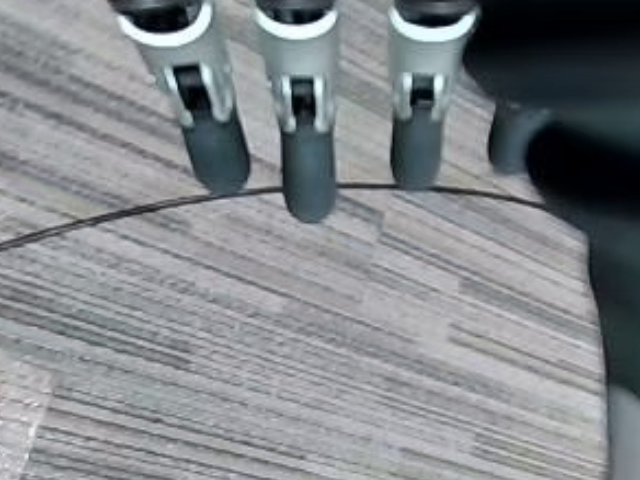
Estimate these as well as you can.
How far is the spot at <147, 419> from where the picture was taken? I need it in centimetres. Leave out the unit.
58.8

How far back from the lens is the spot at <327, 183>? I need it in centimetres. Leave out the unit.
18.9

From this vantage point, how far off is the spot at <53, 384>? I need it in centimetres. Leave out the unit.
56.4

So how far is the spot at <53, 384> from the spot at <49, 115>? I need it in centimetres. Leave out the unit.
22.0

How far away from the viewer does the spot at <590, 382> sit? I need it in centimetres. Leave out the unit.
79.2

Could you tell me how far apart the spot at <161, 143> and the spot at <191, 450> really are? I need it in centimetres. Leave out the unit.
27.2

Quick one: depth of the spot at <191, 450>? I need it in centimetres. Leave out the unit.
59.6

